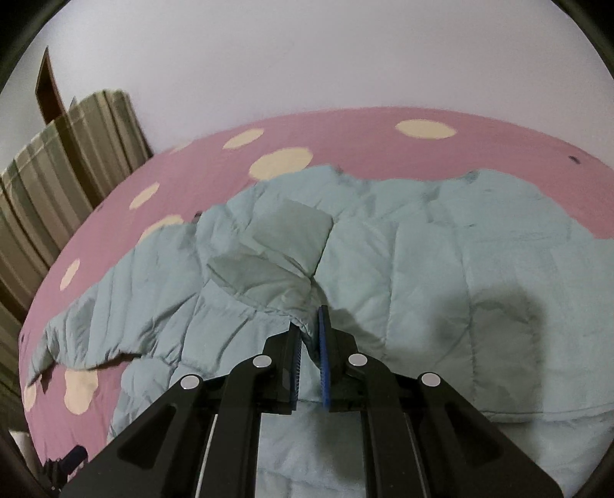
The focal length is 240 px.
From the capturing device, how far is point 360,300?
0.144 m

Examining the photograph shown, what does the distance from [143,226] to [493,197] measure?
0.531 m

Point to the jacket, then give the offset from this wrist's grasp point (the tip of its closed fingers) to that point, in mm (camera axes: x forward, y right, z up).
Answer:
(441, 268), offset (9, 85, 30)

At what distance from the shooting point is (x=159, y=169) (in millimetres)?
602

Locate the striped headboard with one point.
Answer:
(69, 165)

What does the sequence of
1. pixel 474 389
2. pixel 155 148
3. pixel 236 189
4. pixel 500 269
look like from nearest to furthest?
pixel 474 389 → pixel 500 269 → pixel 236 189 → pixel 155 148

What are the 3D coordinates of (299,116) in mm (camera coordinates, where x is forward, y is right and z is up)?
(542, -33, 382)

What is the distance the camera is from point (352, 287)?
0.151 meters

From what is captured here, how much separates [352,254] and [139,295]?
22.5cm

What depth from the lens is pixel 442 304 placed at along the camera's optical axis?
0.412 ft

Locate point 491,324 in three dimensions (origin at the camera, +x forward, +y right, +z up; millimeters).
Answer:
(111, 114, -42)

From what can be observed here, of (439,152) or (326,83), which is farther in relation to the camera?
(326,83)

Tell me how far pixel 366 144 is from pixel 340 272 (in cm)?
29.0

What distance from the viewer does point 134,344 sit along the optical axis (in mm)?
164

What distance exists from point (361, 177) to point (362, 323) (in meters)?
0.217

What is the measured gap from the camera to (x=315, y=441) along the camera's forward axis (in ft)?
0.332

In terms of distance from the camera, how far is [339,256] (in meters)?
0.169

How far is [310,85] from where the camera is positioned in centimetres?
48.6

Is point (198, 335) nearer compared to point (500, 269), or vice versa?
point (500, 269)
